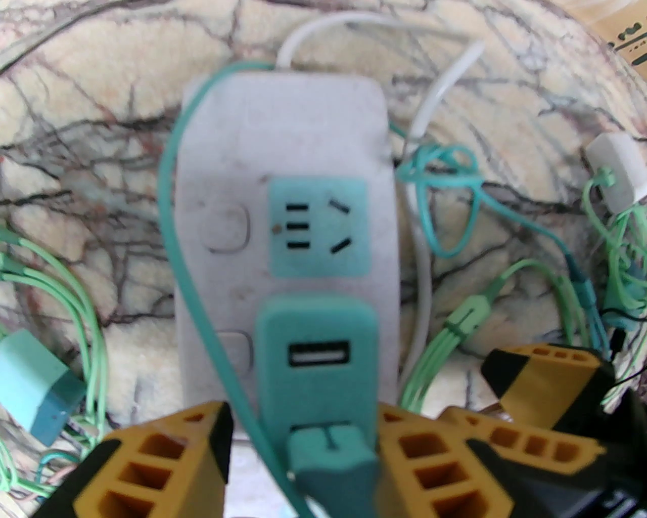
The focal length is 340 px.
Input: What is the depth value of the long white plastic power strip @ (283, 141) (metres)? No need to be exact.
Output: Maybe 0.11m.
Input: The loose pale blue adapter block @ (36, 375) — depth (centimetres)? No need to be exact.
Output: About 10cm from the camera.
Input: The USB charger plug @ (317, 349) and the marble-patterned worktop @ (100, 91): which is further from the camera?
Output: It's the marble-patterned worktop.
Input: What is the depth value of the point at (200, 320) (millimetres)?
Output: Roughly 95mm from the viewpoint.
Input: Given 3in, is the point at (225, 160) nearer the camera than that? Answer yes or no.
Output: no
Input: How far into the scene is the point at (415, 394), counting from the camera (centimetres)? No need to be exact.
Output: 13cm or so.
